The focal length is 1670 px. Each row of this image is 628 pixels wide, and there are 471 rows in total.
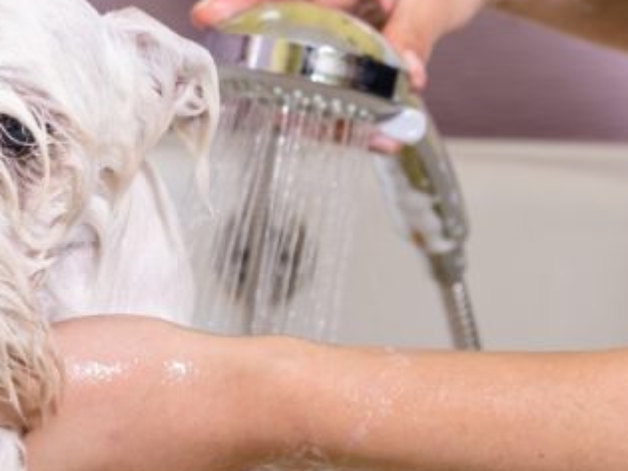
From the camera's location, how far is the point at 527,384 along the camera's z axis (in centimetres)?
65

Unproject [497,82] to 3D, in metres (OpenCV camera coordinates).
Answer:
(0.17, -0.14, 1.59)

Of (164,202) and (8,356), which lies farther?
(164,202)

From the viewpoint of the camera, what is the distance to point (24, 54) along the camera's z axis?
24.4 inches

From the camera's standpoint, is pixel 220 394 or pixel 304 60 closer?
pixel 220 394

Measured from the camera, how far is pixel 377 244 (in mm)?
1338

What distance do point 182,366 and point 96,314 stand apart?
0.06 meters

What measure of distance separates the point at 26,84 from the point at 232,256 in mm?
258

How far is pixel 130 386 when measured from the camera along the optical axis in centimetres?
64

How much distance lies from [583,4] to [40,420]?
2.25 ft

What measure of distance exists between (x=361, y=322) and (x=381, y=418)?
65 centimetres

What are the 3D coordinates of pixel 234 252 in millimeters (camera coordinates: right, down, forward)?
(-41, 9, 861)

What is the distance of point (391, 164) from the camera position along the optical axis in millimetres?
1007

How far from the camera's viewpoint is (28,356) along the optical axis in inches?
24.2

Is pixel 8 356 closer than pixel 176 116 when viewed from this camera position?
Yes

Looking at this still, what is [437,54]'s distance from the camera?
1579 millimetres

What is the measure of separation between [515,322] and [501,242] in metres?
0.08

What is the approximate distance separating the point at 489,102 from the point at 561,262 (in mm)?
238

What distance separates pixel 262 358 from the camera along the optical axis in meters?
0.66

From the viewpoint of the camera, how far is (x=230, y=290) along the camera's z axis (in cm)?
85

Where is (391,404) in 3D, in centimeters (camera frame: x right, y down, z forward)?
(3, 7, 65)
